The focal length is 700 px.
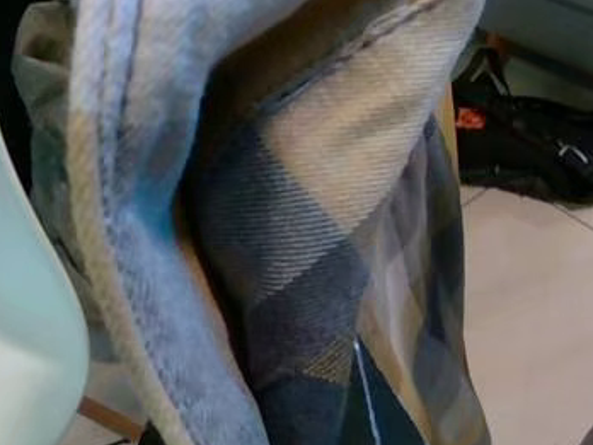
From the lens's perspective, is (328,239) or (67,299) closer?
(328,239)

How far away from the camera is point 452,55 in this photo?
0.07 metres

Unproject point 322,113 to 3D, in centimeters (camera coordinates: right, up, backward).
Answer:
(0.2, 1.0, -6.5)

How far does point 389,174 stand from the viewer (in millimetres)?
68

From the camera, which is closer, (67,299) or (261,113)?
(261,113)

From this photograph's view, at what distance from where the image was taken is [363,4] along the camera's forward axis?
0.07 meters

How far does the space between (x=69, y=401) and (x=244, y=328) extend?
0.82 m

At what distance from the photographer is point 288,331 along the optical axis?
0.07m

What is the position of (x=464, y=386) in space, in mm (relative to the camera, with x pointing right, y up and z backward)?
(44, -43, -188)

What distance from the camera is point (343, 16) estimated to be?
0.07 m

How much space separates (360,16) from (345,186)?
16 millimetres

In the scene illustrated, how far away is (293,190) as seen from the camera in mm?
65

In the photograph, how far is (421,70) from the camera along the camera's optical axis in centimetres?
6.8

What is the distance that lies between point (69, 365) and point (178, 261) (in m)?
0.83

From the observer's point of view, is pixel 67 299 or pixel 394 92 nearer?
pixel 394 92

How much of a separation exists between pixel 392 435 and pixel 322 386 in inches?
0.49

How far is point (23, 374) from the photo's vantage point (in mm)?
846

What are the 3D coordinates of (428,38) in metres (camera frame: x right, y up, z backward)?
(0.013, 0.018, -0.068)

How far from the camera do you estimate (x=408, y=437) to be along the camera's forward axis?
7.7cm
